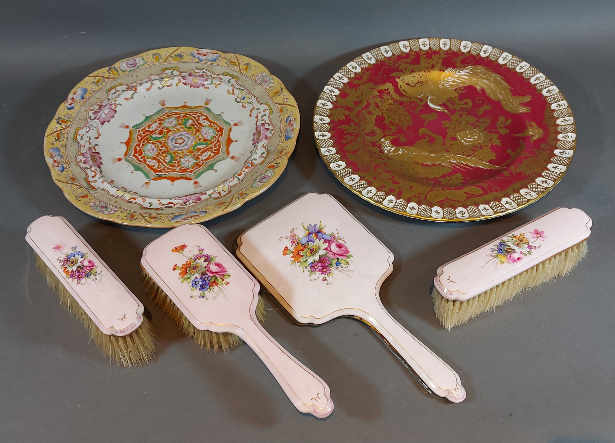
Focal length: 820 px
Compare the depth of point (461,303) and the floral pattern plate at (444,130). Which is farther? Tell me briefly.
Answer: The floral pattern plate at (444,130) is further.
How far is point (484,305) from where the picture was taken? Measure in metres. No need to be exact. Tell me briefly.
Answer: The depth is 0.73m.
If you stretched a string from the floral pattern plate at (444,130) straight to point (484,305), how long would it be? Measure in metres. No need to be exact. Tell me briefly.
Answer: About 0.20m.
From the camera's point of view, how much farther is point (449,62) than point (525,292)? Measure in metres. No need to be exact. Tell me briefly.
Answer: Around 0.12m deeper.
